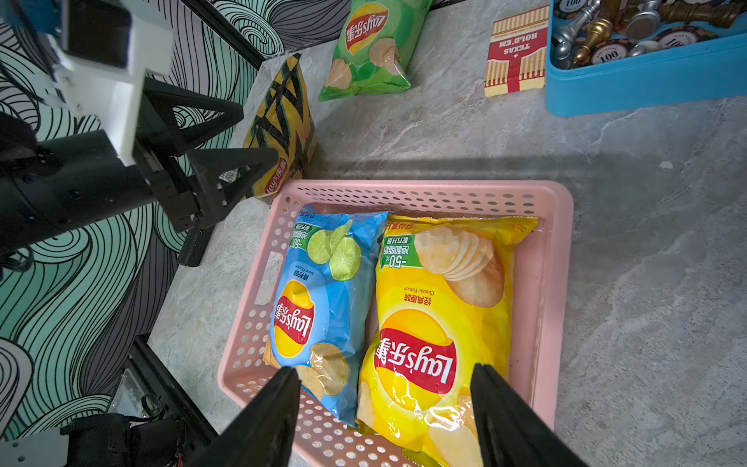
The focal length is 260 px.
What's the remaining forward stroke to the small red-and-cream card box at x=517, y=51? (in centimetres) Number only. 29.8
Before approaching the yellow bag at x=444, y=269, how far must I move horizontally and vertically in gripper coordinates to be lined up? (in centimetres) 5.6 right, then 4.4 down
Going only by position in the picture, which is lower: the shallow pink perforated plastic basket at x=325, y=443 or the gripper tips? The shallow pink perforated plastic basket at x=325, y=443
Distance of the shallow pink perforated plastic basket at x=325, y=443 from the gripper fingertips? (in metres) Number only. 0.195
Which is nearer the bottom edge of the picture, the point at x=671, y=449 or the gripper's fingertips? The point at x=671, y=449
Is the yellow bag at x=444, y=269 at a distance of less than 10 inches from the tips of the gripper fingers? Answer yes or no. Yes
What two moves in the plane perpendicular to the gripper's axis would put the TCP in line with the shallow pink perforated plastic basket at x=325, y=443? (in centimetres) 5.0 left, then 17.6 down
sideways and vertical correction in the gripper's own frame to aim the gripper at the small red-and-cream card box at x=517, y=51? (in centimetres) 15.7 right, then 12.6 up
